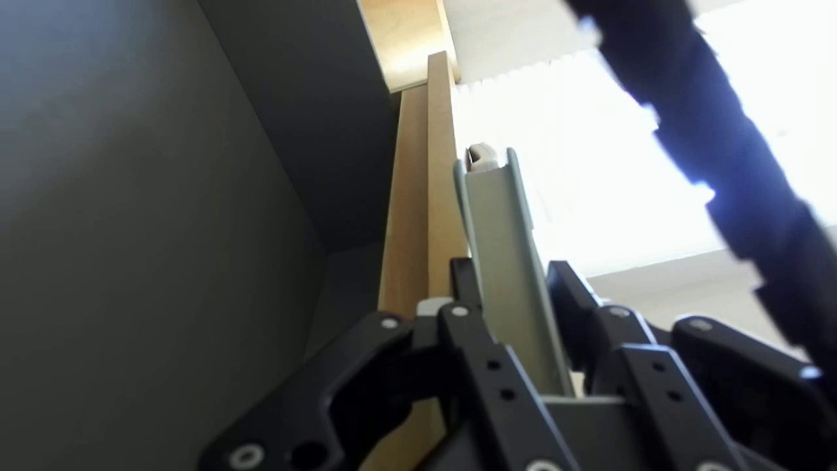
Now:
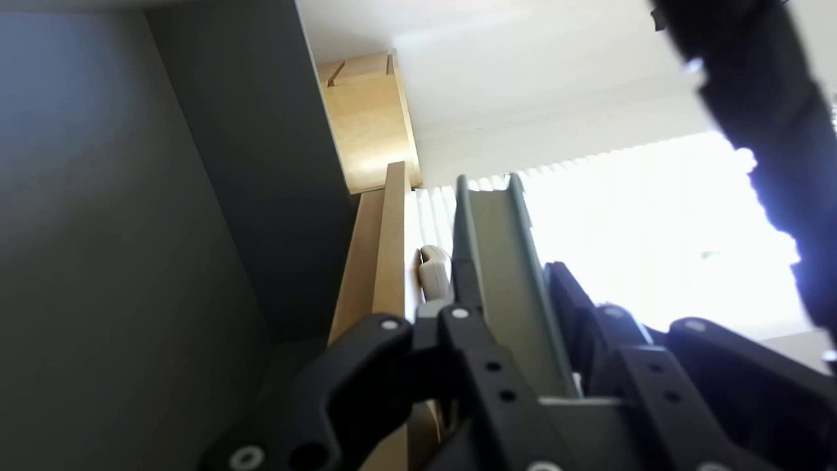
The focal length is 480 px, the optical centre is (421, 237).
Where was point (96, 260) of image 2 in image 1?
[144, 181]
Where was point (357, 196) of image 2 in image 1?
[397, 95]
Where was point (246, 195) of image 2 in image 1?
[283, 103]
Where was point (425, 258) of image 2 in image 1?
[474, 157]
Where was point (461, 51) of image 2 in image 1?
out of view
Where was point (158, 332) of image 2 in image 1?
[216, 248]
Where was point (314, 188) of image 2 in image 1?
[352, 90]
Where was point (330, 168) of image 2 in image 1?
[367, 66]
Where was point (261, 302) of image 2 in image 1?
[310, 213]
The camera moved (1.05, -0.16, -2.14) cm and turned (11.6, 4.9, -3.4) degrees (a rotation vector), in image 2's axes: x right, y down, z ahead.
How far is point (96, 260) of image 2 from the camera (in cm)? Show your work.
Same point in image 1: (144, 181)
Lens distortion: small
With the camera's turn undone = (144, 181) rotated by (-11.6, -4.9, 3.4) degrees = (90, 260)
Disparity in x = 90 − 96 = -6 px, too small to triangulate
Depth ≈ 36.9 cm
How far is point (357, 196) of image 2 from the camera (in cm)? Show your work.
Same point in image 1: (397, 95)
Lens distortion: small
With the camera's turn undone = (397, 95) rotated by (-11.6, -4.9, 3.4) degrees = (363, 193)
Disparity in x = 363 − 357 = 6 px, too small to triangulate
Depth ≈ 59.9 cm
